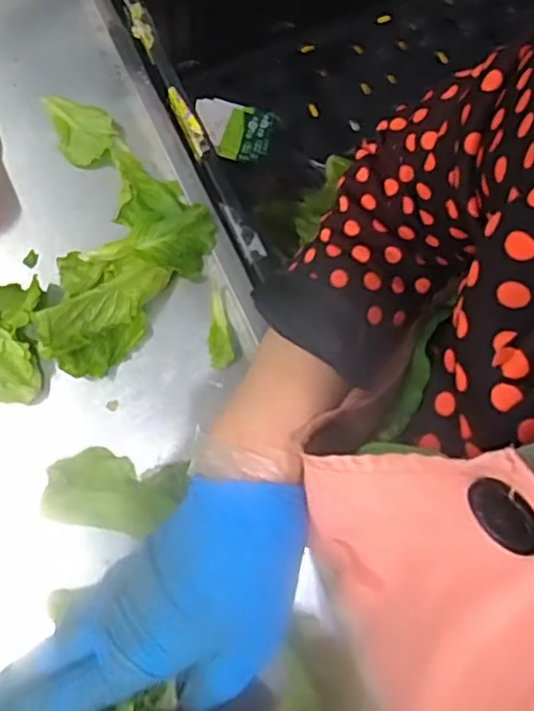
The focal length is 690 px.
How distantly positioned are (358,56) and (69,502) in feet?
2.121

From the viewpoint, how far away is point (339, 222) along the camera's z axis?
1.324ft

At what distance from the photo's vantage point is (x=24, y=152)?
617 mm

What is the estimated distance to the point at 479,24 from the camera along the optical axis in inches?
34.96

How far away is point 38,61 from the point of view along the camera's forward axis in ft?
2.033

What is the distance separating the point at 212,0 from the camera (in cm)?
71.9

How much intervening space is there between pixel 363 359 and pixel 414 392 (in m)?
0.044

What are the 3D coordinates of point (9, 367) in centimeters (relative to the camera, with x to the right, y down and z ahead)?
(-20.8, 0.6, 55.6)

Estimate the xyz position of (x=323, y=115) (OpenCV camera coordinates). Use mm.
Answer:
(74, -310, 848)

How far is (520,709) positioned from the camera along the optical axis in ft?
0.807

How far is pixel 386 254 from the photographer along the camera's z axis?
395 millimetres

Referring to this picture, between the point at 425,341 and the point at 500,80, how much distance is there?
0.606 ft

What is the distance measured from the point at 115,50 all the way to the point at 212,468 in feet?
1.476

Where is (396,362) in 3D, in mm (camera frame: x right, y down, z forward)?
(71, -2, 410)

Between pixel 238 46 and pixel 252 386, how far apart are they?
577mm

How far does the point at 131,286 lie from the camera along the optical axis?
0.572 metres

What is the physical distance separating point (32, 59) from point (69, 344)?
0.298m

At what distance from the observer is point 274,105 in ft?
2.742
